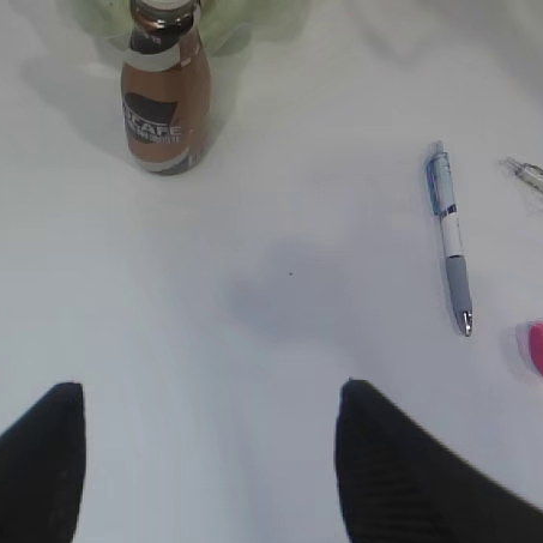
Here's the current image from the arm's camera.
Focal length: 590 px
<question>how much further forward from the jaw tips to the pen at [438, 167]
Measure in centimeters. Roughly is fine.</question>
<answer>33cm</answer>
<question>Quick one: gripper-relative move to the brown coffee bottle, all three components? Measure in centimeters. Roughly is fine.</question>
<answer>left 2cm / up 6cm / forward 25cm</answer>
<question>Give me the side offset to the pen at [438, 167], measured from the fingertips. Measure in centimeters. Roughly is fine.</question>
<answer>right 17cm</answer>
